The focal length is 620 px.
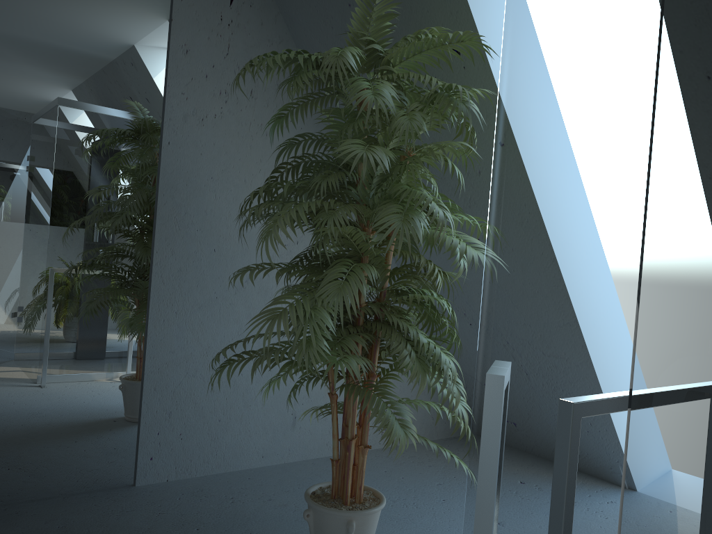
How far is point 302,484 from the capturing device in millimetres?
2940

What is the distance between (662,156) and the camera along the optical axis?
0.44 m

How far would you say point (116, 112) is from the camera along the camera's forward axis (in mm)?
2630

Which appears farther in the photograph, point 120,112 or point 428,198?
point 120,112

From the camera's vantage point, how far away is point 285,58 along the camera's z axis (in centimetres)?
186

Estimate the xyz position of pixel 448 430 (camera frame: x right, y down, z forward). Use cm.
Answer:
(59, 105, 396)

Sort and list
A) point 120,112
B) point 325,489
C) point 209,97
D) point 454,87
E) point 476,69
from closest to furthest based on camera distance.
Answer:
point 454,87
point 325,489
point 476,69
point 120,112
point 209,97

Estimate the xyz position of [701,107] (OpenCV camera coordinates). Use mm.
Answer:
(244, -113, 435)

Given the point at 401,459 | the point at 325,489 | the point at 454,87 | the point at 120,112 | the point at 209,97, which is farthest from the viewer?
the point at 401,459

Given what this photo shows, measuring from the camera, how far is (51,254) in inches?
98.7

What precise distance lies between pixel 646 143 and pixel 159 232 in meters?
2.55

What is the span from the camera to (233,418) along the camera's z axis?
3025 mm

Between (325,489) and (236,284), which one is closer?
(325,489)

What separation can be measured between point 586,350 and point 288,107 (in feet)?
6.31

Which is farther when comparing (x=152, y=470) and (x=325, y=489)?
(x=152, y=470)

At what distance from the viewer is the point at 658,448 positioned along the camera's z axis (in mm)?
439

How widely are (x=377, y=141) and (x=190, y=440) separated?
67.9 inches

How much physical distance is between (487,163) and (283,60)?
1.06m

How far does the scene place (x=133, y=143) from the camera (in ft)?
8.80

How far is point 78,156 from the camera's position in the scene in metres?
2.55

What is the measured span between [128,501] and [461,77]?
2228mm

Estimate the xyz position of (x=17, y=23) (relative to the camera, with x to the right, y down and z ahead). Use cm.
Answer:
(-131, -94, 239)

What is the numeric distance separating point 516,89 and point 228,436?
282 centimetres
